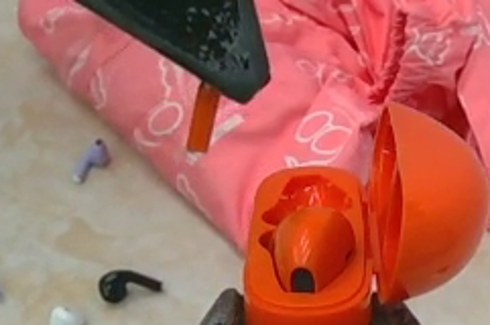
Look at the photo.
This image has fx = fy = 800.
Could you tell me whether the lid near (427, 189) would fit into a gap 4.7cm wide? Yep.
For this image, determine the depth of the lid near (427, 189). No need to be exact. 12cm.
